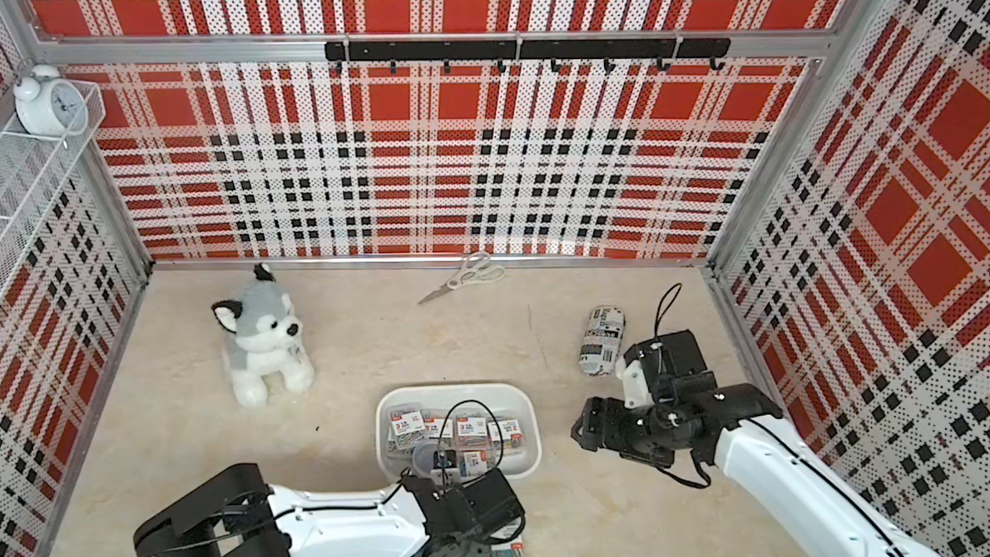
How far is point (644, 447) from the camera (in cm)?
72.5
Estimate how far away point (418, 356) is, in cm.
109.0
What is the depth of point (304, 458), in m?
0.97
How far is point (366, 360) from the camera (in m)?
1.09
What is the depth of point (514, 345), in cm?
111.4
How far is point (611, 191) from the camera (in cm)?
117.7
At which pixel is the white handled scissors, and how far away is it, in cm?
(477, 266), 122.6 cm
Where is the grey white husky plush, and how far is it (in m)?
(262, 345), 0.917 m
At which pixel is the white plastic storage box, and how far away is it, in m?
(490, 428), 0.969 m
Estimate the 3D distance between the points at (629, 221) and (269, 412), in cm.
79.4
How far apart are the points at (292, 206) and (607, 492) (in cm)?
76.7
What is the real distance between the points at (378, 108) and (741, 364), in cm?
79.0
